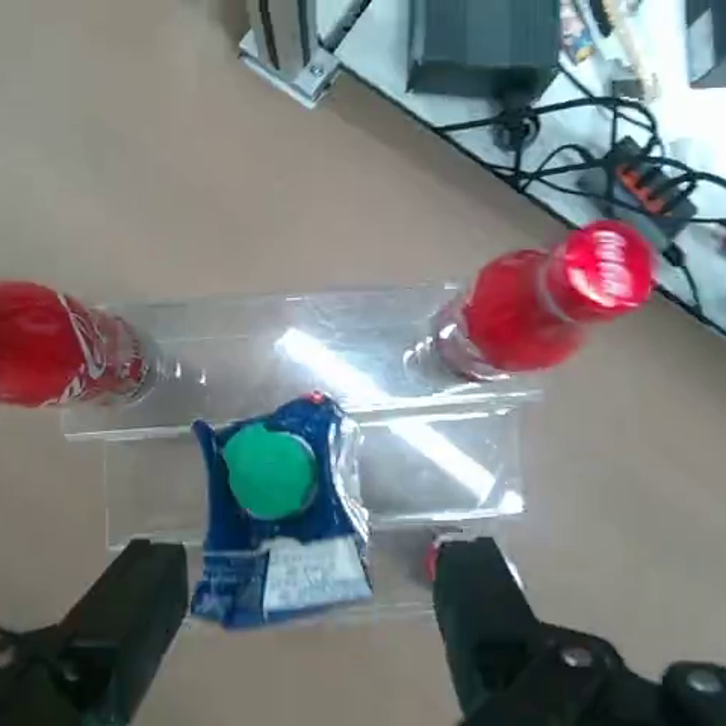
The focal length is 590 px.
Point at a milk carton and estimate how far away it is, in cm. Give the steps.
Position in the image: (277, 513)
Opposite edges: (272, 414), (282, 622)
Size in the image = sqrt((282 - 272)**2 + (622 - 414)**2) = 208 px
Real size ~ 7.6 cm
Depth = focal length * real size / size in the image = 590 * 7.6 / 208 = 21.6 cm
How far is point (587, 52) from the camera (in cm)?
51.3
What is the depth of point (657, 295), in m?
0.510
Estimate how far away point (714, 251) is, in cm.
51.1
